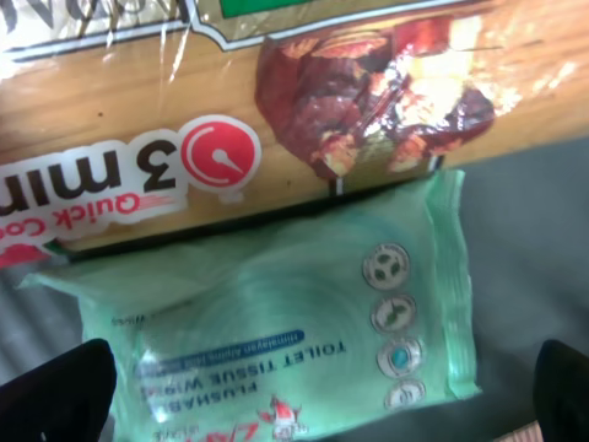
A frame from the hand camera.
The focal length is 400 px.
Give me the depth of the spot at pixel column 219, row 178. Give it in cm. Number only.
10.3
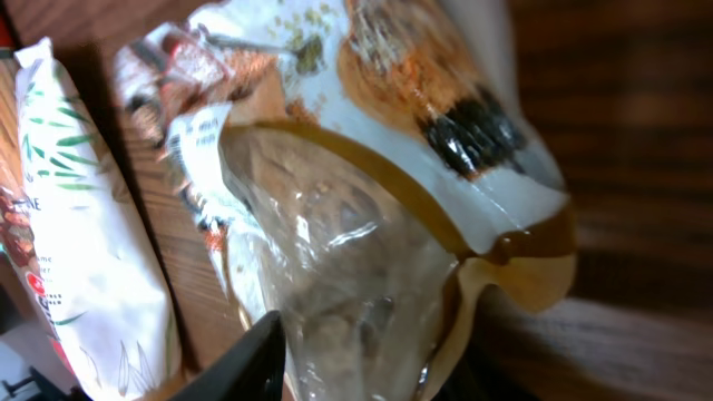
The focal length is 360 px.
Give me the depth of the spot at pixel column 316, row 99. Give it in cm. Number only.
8.4
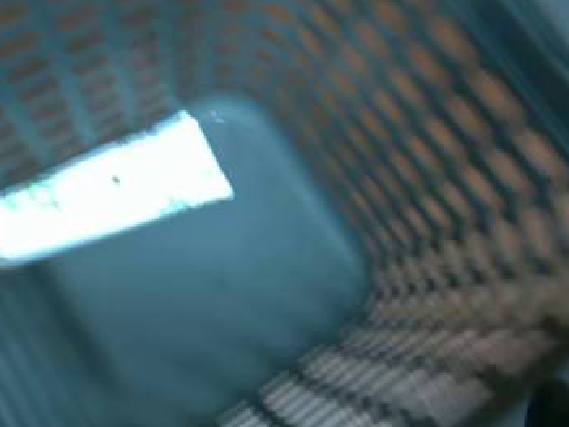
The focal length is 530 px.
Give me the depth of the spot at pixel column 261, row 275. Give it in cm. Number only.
42.4
